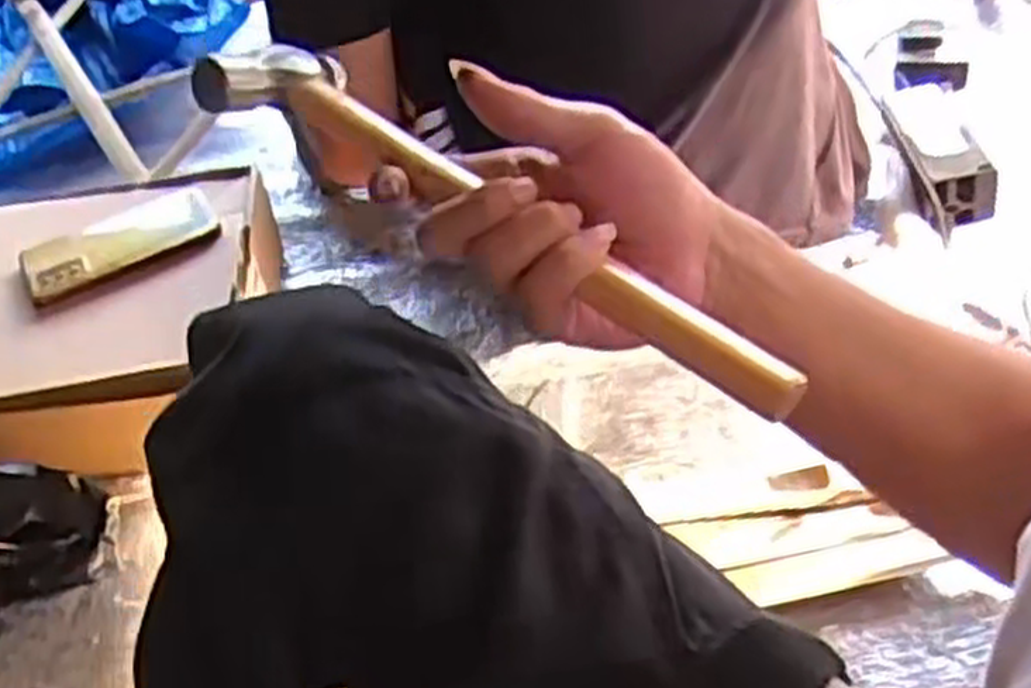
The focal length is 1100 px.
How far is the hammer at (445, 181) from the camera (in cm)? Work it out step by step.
Edges: (206, 56), (804, 385)
Real size across the line of sight: about 26.5 cm
Size in pixels = sqrt((804 - 206)^2 + (385 - 56)^2) = 683 px
Depth = focal length * real size / size in pixels = 1100 * 26.5 / 683 = 42.7 cm
